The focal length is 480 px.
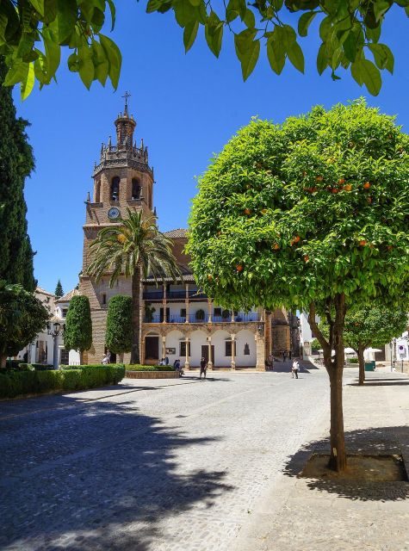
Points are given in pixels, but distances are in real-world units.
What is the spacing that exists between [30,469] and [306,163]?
20.7 ft

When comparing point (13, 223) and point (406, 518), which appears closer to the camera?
point (406, 518)

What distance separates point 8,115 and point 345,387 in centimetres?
1916

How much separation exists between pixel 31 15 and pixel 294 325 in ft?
214

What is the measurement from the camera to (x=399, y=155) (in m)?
6.78

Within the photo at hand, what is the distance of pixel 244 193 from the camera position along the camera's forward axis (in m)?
7.10

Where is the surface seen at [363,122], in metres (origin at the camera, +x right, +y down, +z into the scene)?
(2.25, -2.16, 6.74)

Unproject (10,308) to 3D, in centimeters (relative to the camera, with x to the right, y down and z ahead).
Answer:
(-696, 119, 1717)

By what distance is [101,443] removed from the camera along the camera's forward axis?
9773 millimetres

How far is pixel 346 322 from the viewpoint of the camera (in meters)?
23.0

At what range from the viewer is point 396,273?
6.07 m

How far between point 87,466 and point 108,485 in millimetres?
1317

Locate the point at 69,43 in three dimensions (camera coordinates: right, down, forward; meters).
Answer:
(-0.59, -1.02, 2.10)

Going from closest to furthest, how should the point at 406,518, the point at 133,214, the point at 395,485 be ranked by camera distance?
the point at 406,518 < the point at 395,485 < the point at 133,214

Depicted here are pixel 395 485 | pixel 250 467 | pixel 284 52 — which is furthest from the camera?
pixel 250 467

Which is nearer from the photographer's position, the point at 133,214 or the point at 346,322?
the point at 346,322

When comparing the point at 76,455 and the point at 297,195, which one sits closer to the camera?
the point at 297,195

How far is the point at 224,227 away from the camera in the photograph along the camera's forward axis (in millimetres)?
6961

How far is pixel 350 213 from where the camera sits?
623 cm

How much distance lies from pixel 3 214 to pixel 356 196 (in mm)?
16447

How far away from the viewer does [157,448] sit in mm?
9289

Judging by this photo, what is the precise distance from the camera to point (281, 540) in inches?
181

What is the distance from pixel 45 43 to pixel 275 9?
1.06 m
